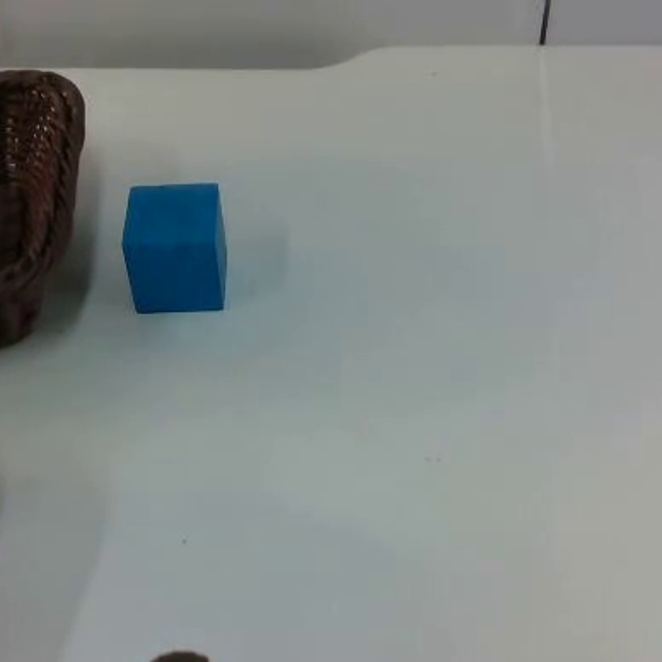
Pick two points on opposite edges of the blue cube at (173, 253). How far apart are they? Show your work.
Actual size ~ 6.8 cm
Opposite edges: (171, 184), (176, 312)
Size in pixels = sqrt((176 - 171)**2 + (312 - 184)**2) = 128 px
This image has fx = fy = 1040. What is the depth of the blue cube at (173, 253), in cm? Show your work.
Depth = focal length * actual size / size in pixels = 1040 * 6.8 / 128 = 55.2 cm
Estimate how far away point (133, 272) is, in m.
0.549
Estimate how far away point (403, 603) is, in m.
0.444
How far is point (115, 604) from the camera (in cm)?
45.3
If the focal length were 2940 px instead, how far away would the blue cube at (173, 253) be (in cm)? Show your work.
Depth = focal length * actual size / size in pixels = 2940 * 6.8 / 128 = 156.2 cm
